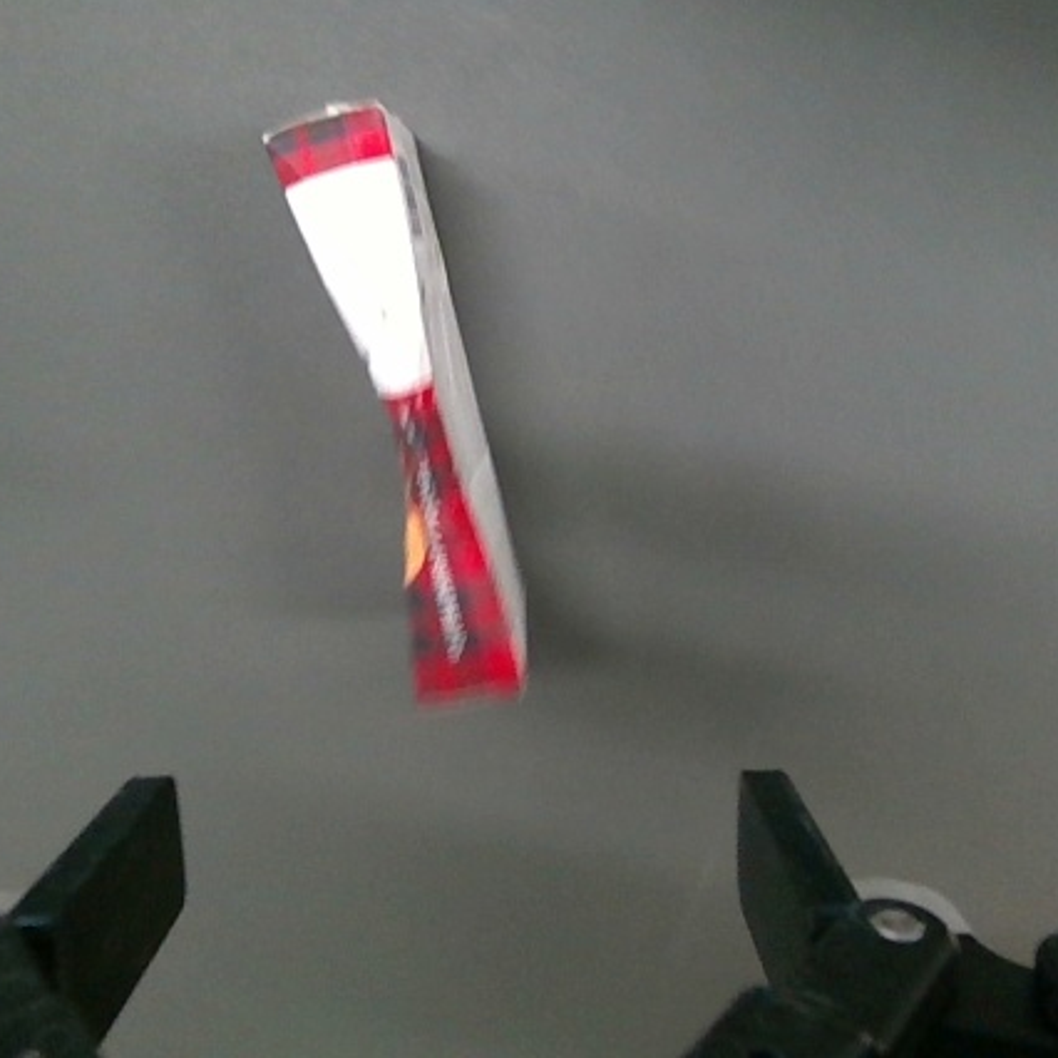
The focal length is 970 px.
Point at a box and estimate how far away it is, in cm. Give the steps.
Position in the image: (398, 401)
Opposite edges: (329, 105), (492, 694)
Size in pixels = √((492 - 329)² + (694 - 105)²) = 611 px
Actual size ≈ 21.4 cm
Distance from the camera = focal length · actual size / size in pixels = 970 · 21.4 / 611 = 34.0 cm
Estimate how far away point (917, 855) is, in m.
0.481
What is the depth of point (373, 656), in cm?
46.4
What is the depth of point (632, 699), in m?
0.465
